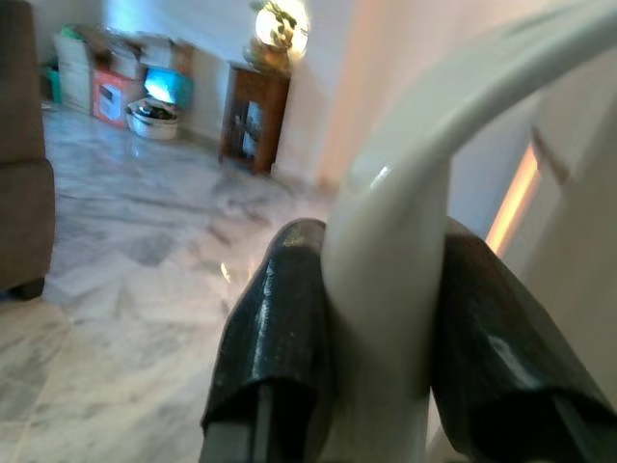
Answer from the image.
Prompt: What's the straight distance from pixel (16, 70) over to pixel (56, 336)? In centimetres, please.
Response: ~67.6 centimetres

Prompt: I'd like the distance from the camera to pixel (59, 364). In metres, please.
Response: ~0.985 metres

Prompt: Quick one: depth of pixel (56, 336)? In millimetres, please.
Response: ~1063 millimetres

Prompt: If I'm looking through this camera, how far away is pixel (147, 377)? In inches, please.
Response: ~39.5 inches

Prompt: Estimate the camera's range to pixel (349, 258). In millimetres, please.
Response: ~61 millimetres

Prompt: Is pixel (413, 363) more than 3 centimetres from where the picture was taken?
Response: yes

